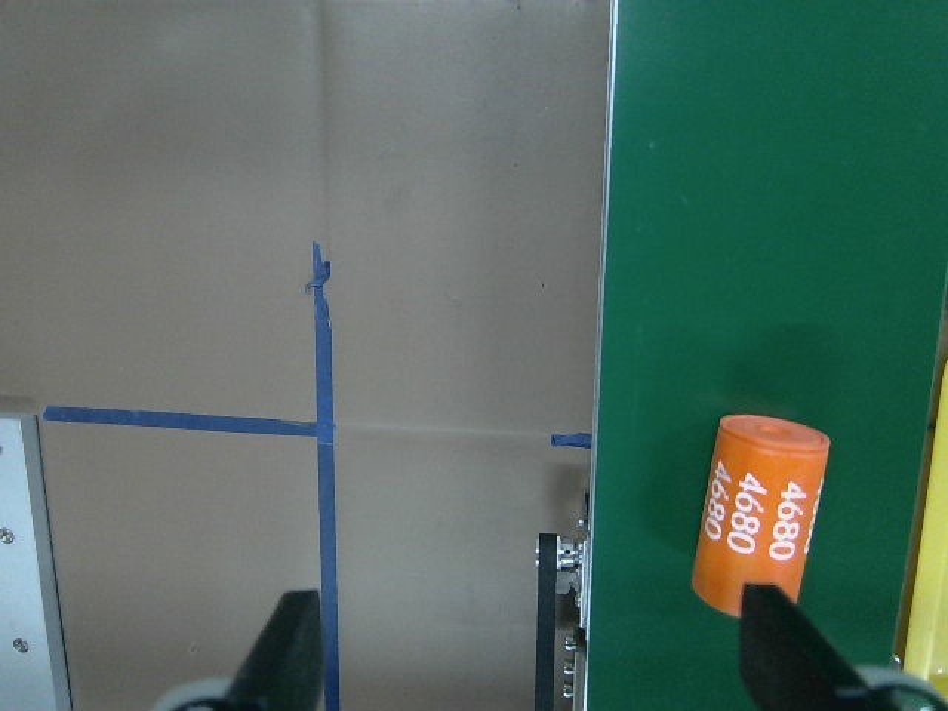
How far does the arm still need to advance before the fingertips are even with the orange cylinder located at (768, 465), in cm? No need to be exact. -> 12 cm
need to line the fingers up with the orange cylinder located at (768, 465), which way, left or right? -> Right
